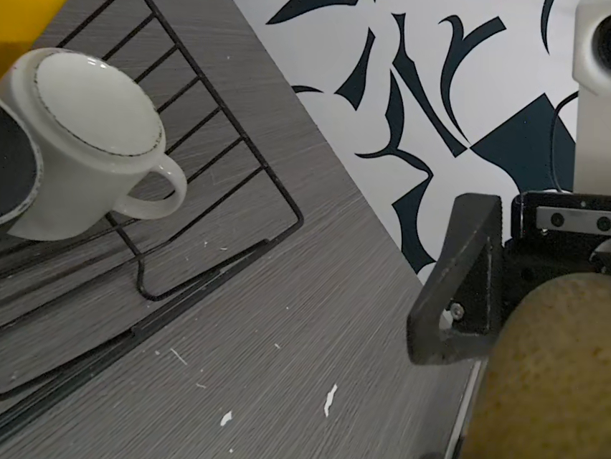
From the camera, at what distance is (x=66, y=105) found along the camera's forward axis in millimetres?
316

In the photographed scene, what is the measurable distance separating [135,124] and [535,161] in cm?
52.3

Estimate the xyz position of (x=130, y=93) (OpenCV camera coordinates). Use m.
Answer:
(-0.104, -0.082, 0.351)

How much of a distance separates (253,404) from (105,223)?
0.18 m

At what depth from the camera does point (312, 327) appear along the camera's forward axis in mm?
528

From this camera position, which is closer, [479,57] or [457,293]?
[457,293]

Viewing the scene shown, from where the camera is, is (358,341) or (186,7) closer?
(358,341)

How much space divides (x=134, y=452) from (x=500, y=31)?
23.38 inches

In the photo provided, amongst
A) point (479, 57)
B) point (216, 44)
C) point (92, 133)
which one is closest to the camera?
point (92, 133)

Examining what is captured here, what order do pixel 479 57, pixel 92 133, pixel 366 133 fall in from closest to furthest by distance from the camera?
1. pixel 92 133
2. pixel 479 57
3. pixel 366 133

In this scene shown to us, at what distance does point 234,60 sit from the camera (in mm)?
694

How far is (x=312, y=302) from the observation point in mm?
549

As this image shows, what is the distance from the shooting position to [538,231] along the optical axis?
0.627 ft

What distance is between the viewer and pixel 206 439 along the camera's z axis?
1.300 ft

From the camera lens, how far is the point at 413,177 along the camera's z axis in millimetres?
740

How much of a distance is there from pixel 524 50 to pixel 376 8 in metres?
0.23

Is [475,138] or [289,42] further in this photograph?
[289,42]

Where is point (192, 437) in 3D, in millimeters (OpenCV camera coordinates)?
(-74, 139, 391)

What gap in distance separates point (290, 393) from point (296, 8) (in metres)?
0.54

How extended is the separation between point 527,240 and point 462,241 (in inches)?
1.89

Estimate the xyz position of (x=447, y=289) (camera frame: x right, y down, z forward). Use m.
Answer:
(0.049, 0.019, 0.160)

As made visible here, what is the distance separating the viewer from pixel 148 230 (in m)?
0.46

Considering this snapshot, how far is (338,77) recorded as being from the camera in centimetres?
75.6
